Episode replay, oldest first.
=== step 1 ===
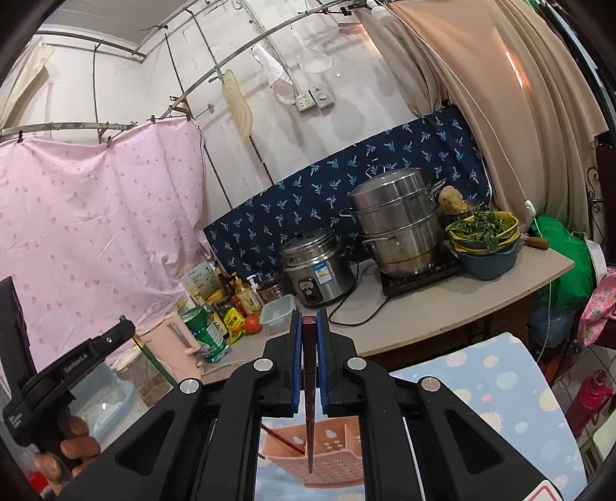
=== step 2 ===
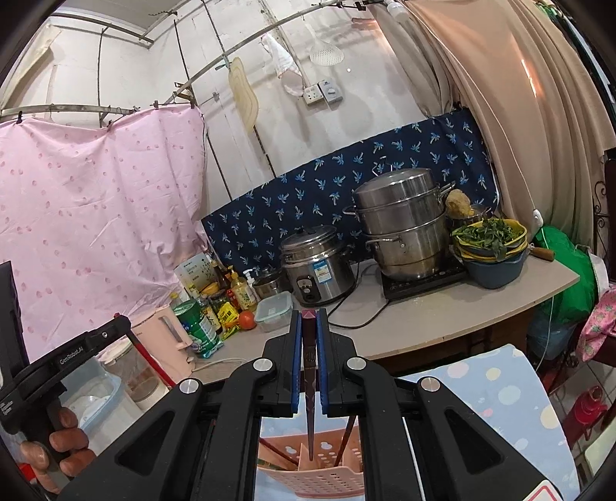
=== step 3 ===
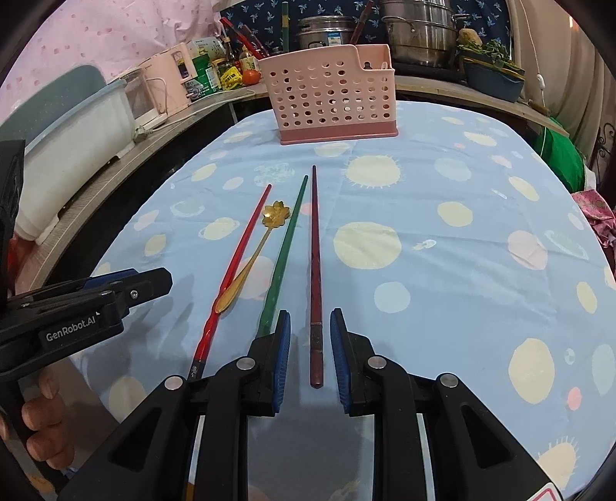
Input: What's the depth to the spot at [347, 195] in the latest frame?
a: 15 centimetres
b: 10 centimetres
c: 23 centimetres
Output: c
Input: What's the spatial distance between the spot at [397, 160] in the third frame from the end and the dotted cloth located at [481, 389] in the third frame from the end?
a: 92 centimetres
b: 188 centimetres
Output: a
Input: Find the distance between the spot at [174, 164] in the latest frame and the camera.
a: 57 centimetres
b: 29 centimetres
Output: a
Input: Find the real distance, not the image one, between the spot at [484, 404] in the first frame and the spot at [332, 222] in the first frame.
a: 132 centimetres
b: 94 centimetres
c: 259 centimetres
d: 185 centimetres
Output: b
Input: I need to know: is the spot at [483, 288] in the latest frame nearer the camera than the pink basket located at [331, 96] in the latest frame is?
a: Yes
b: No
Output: a
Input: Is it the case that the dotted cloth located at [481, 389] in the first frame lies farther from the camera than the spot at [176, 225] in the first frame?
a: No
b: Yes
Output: a
